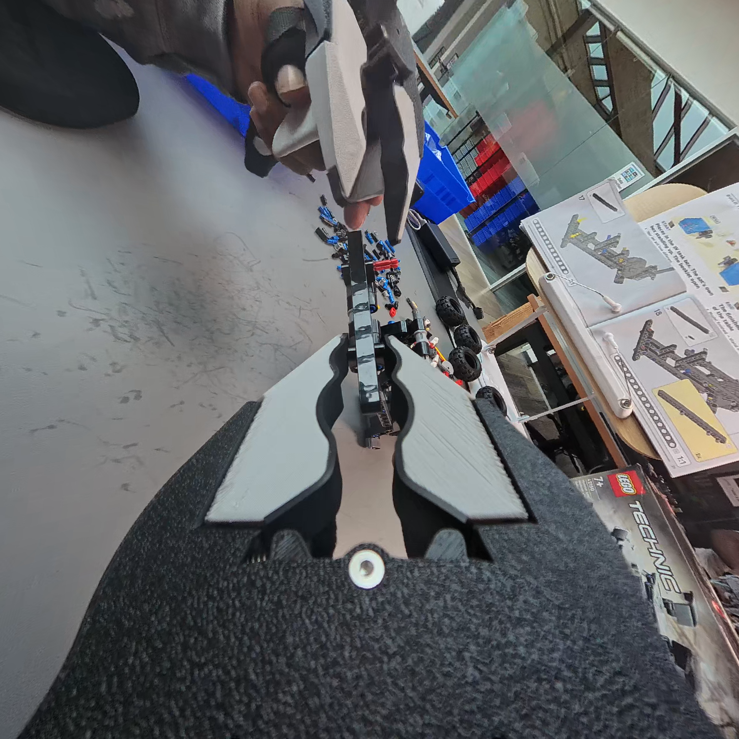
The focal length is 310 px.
Taking 0.3 metres as the threshold, is the grey table at [120, 280] beyond it from the camera? Write 1 for yes and 0 for no.
0
Which is the far one, the spot at pixel [737, 682] or the propped paper instruction booklet at [624, 288]?
the propped paper instruction booklet at [624, 288]
What depth does the camera see the spot at pixel [438, 13] at? No need to be exact.
4.33 metres
From where the camera stands, is the spot at pixel [648, 200] or the spot at pixel [717, 444] closer?
the spot at pixel [717, 444]
